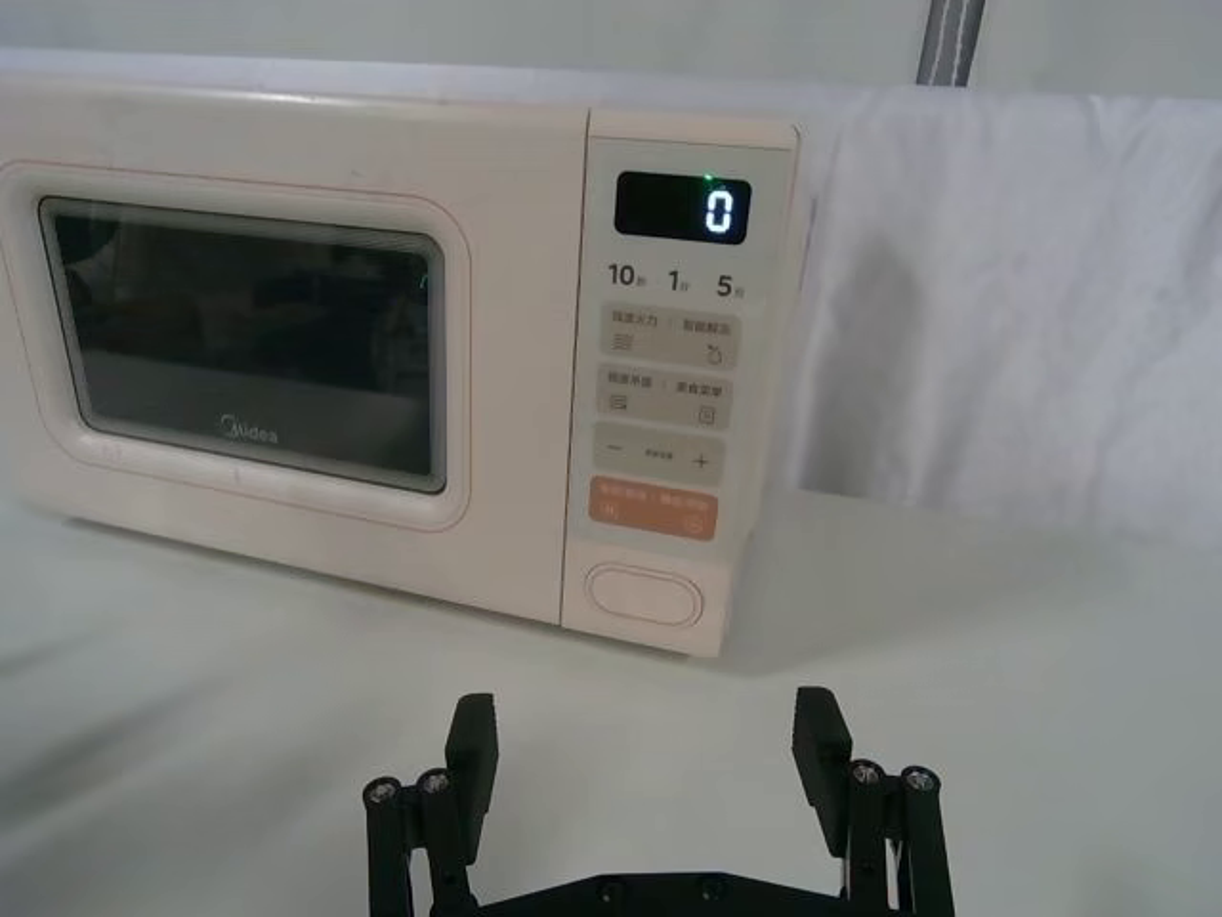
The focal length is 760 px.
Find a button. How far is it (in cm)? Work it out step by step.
Position in the image: (648, 591)
Edges: (585, 584), (701, 605)
Size in the image = sqrt((701 - 585)^2 + (605 - 584)^2) = 118 px
Actual size ≈ 5.7 cm
Depth = focal length * actual size / size in the image = 760 * 5.7 / 118 = 36.7 cm
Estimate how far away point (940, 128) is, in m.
0.561
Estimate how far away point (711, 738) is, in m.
0.336
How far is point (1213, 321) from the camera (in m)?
0.557
